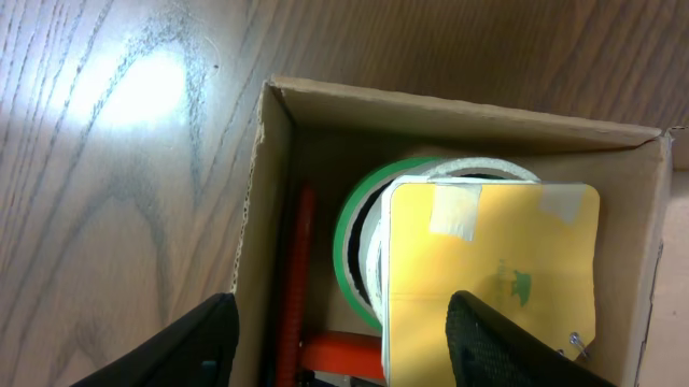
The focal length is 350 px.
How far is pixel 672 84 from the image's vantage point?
0.22 m

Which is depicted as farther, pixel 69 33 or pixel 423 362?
pixel 69 33

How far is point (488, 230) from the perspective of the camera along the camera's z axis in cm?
11.9

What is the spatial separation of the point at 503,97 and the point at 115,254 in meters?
0.25

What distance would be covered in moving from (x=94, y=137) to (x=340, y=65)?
14.9 cm

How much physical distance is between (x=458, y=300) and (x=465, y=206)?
0.126ft

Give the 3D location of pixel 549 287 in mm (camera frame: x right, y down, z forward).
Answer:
(74, 34, 124)

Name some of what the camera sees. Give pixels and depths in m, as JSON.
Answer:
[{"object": "green tape roll", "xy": [355, 225], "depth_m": 0.154}]

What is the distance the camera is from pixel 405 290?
118 mm

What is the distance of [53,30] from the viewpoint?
0.19 m

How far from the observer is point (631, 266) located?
12.1cm

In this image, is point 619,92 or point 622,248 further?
point 619,92

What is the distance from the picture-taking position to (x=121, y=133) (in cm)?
20.0

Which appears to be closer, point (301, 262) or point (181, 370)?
point (181, 370)

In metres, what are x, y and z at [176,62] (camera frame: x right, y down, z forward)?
(-0.095, -0.074, 0.199)

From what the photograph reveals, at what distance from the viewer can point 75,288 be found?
0.20m

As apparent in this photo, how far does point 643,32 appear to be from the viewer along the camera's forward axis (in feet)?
0.71

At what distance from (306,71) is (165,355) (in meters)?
0.17
